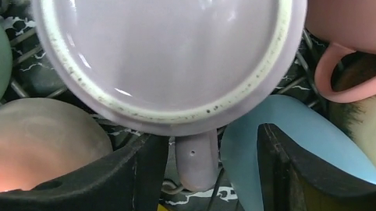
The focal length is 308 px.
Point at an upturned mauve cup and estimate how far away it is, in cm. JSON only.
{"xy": [167, 5], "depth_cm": 10.4}
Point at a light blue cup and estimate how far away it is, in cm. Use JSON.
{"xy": [317, 130], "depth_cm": 17.1}
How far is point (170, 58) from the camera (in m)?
0.108
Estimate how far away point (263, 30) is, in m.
0.108
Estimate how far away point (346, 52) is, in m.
0.202
